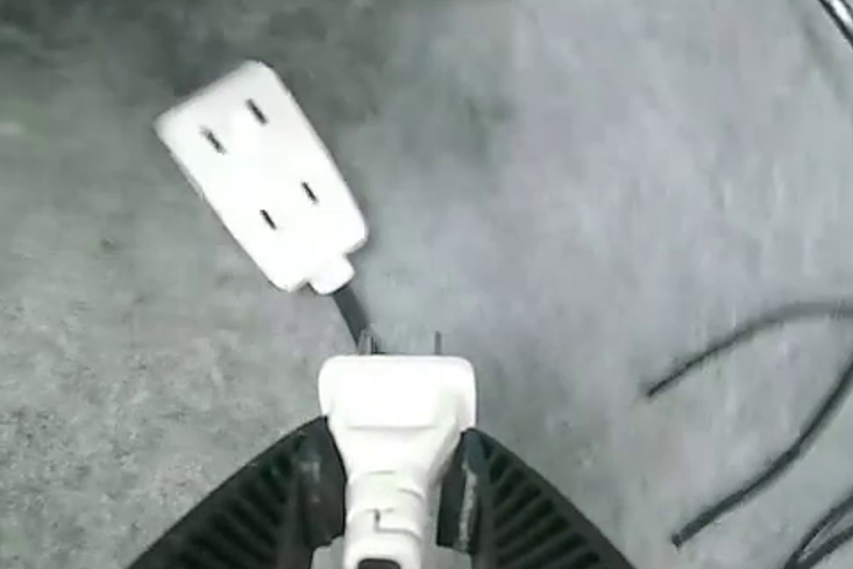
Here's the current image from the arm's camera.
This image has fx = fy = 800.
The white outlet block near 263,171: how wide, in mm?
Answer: 31 mm
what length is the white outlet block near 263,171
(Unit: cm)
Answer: 5.9 cm
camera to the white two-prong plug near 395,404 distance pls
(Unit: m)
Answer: 0.121 m
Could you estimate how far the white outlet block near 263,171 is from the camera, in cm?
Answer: 19.1 cm
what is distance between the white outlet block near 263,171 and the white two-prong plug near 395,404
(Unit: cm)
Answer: 9.3 cm
